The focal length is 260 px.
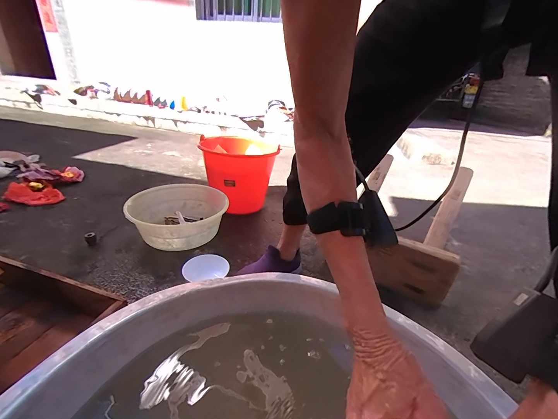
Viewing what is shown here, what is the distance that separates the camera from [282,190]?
54.14 inches

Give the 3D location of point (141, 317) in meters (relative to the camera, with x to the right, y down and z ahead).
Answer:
(-0.202, 0.159, 0.378)

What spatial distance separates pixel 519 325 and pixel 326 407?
25.2 cm

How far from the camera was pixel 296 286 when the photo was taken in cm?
46.7

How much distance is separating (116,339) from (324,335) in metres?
0.320

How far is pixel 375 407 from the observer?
0.210 m

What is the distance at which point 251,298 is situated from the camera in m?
0.461

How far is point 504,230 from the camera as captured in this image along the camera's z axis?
41.87 inches

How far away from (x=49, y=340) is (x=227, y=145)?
33.77 inches

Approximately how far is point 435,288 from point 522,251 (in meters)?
0.546

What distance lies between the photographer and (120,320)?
14.28 inches

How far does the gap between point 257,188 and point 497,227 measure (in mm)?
1031

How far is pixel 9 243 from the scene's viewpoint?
0.791m

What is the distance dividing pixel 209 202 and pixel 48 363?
786mm

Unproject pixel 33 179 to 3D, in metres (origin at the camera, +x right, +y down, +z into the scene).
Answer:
(-1.128, -0.138, 1.181)

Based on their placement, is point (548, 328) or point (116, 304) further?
point (116, 304)

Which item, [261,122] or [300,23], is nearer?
[300,23]

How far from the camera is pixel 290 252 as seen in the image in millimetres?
678

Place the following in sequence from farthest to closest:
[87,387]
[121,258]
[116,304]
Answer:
[121,258] > [116,304] > [87,387]

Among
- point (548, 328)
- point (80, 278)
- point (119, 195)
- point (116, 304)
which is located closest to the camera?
point (548, 328)

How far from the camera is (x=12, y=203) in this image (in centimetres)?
103.2

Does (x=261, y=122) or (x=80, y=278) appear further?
(x=261, y=122)

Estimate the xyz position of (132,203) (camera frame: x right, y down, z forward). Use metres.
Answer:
(-0.512, -0.021, 0.897)
